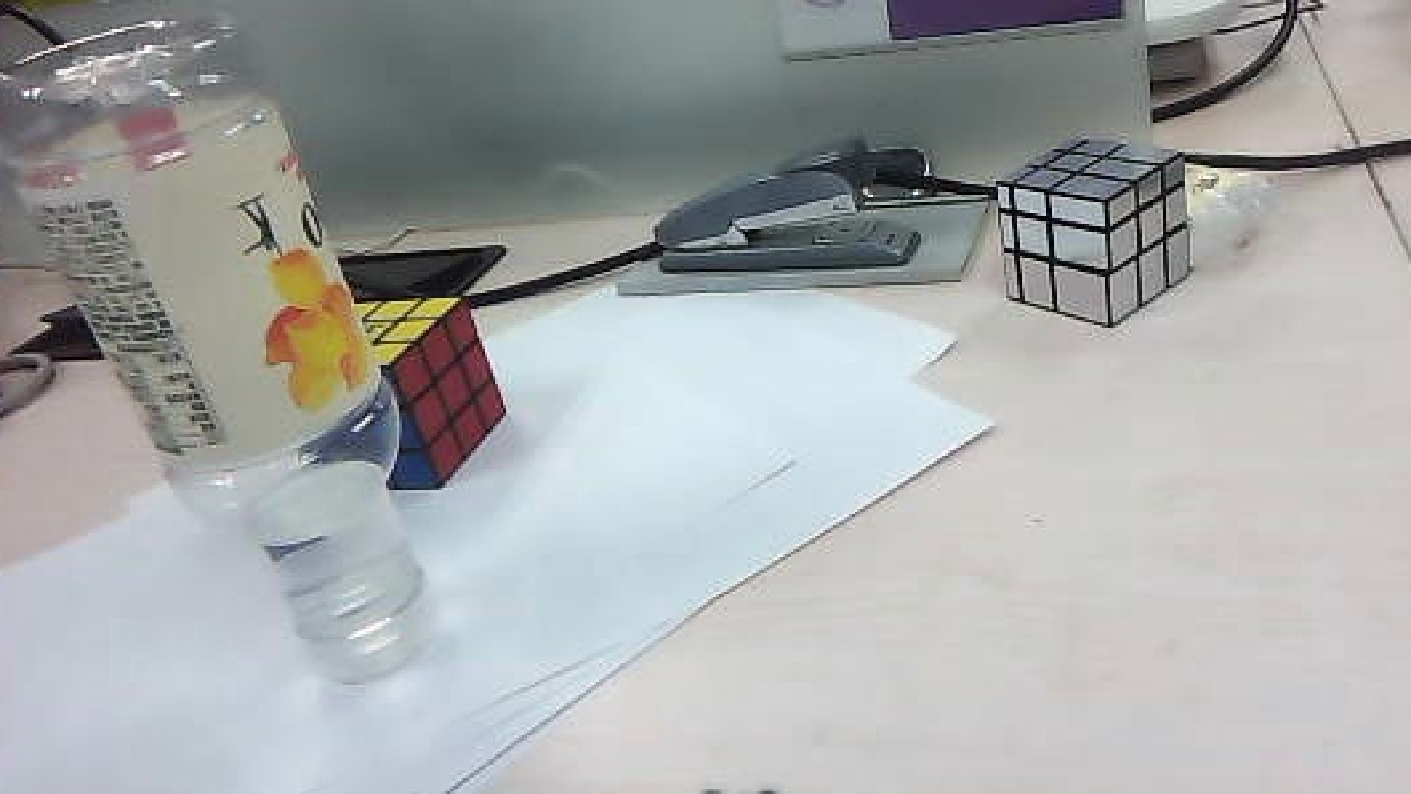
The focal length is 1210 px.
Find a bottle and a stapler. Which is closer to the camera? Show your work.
Bottle: pixel (155, 166), depth ≈ 29.6 cm
Stapler: pixel (789, 219), depth ≈ 59.7 cm
Comparison: 29.6 < 59.7
Answer: bottle
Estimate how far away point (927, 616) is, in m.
0.37
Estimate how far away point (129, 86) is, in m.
0.29
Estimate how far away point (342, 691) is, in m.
0.38
